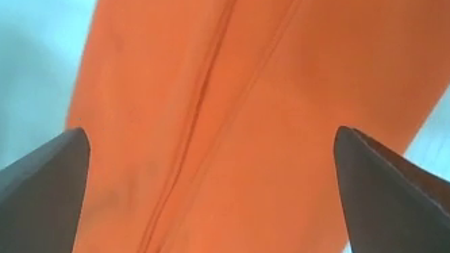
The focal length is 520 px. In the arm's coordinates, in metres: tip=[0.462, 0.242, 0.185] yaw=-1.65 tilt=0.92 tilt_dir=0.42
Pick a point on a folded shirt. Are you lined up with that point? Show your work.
Folded shirt: at (292, 91)
Going straight down, the gripper lands at: (376, 73)
Offset right in the image ≈ -0.050 m
Offset up in the image ≈ -0.013 m
Image right, in the arm's axes = (cos(yaw), sin(yaw)) = (cos(-1.65), sin(-1.65)) = (-0.079, -0.997)
Image up, in the arm's axes = (-sin(yaw), cos(yaw)) = (0.997, -0.079)
Move = offset right × image right + offset up × image up = -0.050 × (-0.079, -0.997) + (-0.013) × (0.997, -0.079) = (-0.009, 0.051) m
New position = tip + move = (0.462, 0.242) + (-0.009, 0.051) = (0.453, 0.293) m
Length of the move = √((-0.009)² + 0.051²) = 0.052 m
Lined up (within 0.02 m)? 0.052 ≥ 0.02, so no
